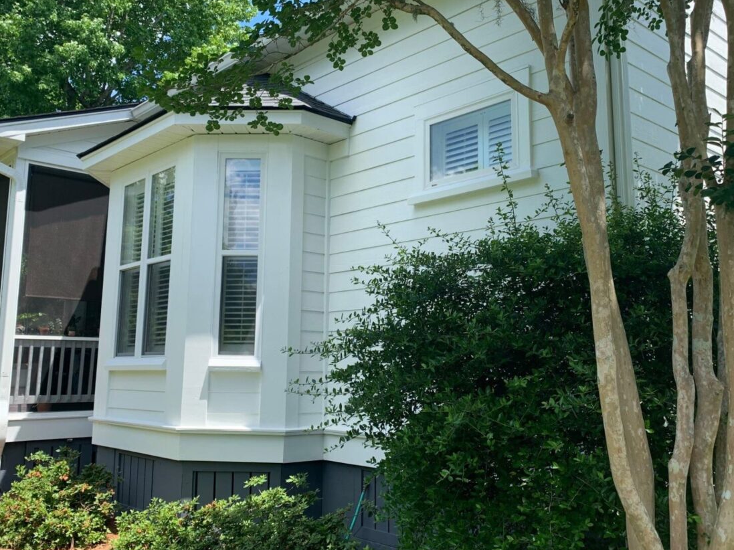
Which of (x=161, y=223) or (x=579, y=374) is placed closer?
(x=579, y=374)

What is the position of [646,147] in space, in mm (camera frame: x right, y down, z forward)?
(2056, -942, 5267)

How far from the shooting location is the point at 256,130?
6875 mm

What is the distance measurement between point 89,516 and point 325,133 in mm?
4251

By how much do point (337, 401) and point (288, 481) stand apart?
905mm

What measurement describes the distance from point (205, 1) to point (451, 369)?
1551cm

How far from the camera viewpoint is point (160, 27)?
1758 cm

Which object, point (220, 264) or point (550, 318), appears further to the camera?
point (220, 264)

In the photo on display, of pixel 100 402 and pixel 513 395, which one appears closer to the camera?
pixel 513 395

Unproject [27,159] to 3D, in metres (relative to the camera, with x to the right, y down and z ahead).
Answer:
(-4.25, -1.44, 8.67)

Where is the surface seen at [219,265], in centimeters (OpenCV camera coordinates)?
(-143, -10, 682)

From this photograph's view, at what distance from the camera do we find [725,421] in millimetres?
3036

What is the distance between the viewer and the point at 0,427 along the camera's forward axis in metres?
8.27

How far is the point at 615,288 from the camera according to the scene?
369 cm

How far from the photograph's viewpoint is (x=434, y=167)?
20.3 ft

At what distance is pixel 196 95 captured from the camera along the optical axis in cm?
450

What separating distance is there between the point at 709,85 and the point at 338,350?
13.6ft

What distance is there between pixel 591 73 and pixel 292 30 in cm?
204

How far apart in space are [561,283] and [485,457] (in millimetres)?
1015

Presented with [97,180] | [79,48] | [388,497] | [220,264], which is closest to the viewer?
[388,497]

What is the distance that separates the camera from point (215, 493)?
6.68 meters

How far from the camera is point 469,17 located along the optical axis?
617cm

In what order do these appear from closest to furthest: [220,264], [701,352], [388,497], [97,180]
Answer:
[701,352]
[388,497]
[220,264]
[97,180]
